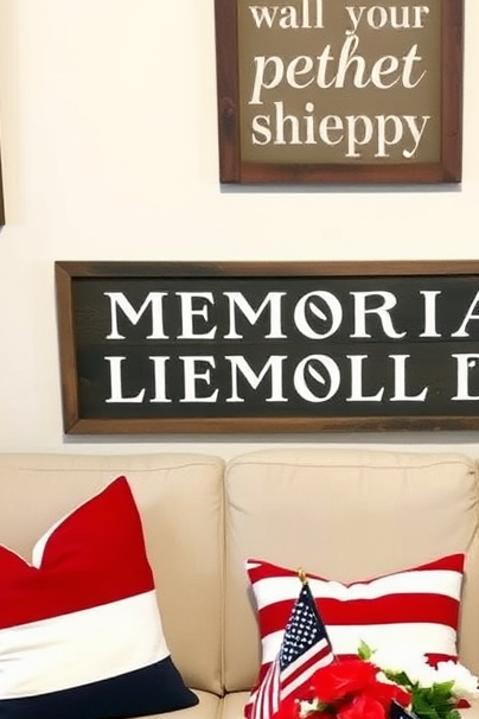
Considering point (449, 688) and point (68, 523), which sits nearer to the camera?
point (449, 688)

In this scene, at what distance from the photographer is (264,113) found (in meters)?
3.17

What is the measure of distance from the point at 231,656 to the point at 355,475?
457 millimetres

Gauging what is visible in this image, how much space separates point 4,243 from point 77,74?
1.29 feet

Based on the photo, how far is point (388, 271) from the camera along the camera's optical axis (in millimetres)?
3185

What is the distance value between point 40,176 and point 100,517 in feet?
2.62

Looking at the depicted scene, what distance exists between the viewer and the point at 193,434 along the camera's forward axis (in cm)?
326

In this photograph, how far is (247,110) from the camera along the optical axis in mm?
3169

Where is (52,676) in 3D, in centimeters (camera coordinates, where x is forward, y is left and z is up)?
(268, 35, -59)

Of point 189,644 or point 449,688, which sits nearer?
point 449,688

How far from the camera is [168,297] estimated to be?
3.22 meters

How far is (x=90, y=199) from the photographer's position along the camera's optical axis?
3224 mm

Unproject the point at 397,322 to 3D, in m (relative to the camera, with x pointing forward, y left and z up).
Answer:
(3.20, -0.35, 0.08)

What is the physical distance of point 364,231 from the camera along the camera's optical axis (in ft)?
10.5

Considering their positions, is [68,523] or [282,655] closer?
[282,655]

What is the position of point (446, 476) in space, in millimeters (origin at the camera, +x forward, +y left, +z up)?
(3026, -433, -243)

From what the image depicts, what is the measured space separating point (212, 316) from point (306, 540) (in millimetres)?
559

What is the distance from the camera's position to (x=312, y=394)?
3.24 meters

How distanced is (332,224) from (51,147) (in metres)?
0.62

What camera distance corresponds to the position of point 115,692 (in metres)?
2.71

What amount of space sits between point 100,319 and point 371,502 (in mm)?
730
